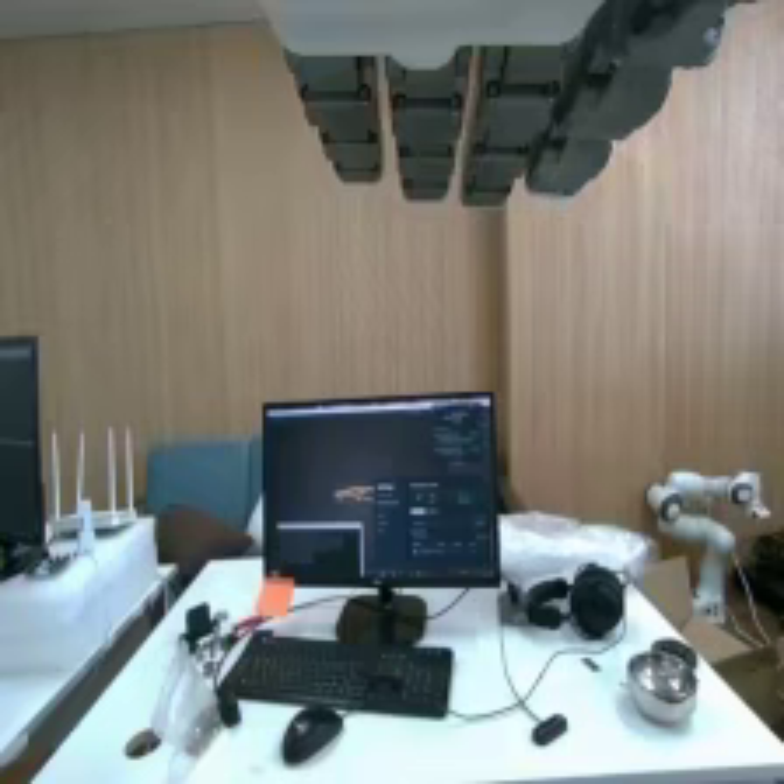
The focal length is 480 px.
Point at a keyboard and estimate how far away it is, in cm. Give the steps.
Location: (372, 680)
Edges: (238, 664), (450, 684)
Apparent span = sqrt((450 - 238)^2 + (684 - 664)^2) = 213 px
Actual span ≈ 43.1 cm
Distance from the camera = focal length * actual span / apparent span = 480 * 43.1 / 213 = 97.1 cm
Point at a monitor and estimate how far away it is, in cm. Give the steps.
Location: (386, 495)
Edges: (268, 521), (495, 509)
Apparent span = sqrt((495 - 268)^2 + (521 - 509)^2) = 227 px
Actual span ≈ 51.9 cm
Distance from the camera = focal length * actual span / apparent span = 480 * 51.9 / 227 = 109.7 cm
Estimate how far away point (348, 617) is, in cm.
110.9
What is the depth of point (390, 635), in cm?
103.8
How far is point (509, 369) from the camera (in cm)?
261.4
